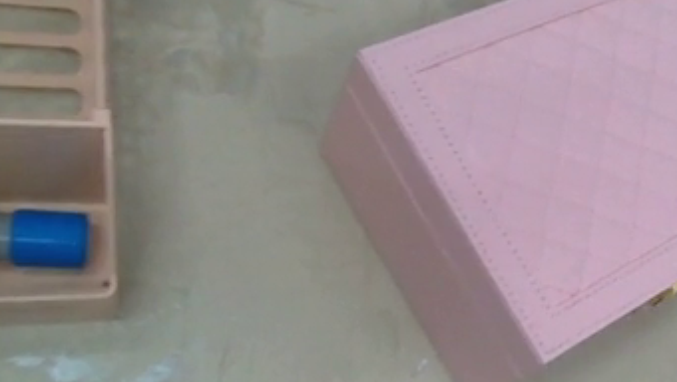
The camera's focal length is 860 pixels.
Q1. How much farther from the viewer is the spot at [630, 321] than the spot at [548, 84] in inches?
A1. Depth difference is 2.9 in.

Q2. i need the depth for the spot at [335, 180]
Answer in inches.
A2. Approximately 19.9 in.

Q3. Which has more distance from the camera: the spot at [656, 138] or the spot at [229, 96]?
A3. The spot at [229, 96] is deeper.

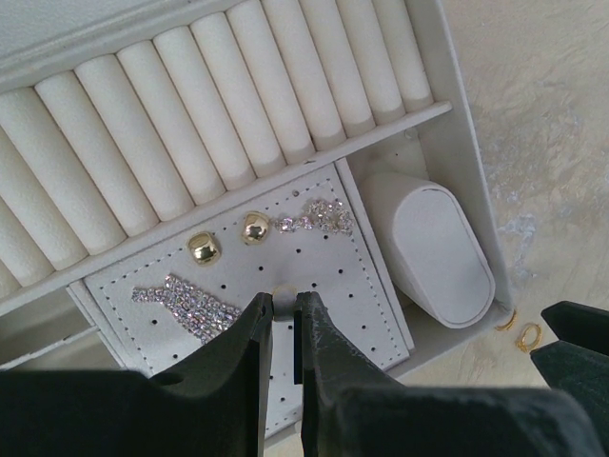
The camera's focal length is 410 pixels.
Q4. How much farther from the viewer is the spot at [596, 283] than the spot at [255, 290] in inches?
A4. Depth difference is 6.0 in.

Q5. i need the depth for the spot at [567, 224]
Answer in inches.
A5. Approximately 11.5 in.

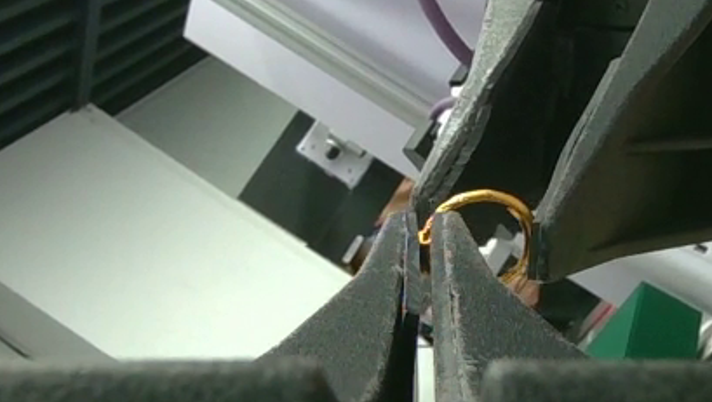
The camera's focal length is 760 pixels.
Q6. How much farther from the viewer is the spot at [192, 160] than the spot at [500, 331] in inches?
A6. Depth difference is 140.6 in.

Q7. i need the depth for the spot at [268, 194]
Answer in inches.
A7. Approximately 52.2 in.

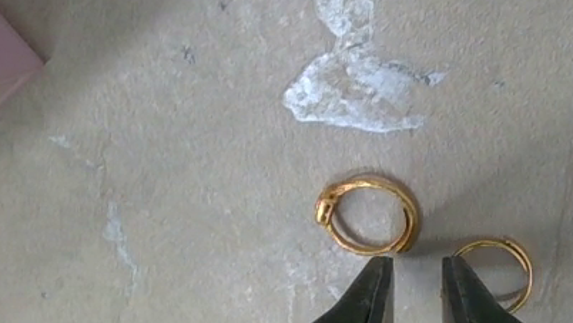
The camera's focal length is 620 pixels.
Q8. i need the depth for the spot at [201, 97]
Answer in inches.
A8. Approximately 6.2 in.

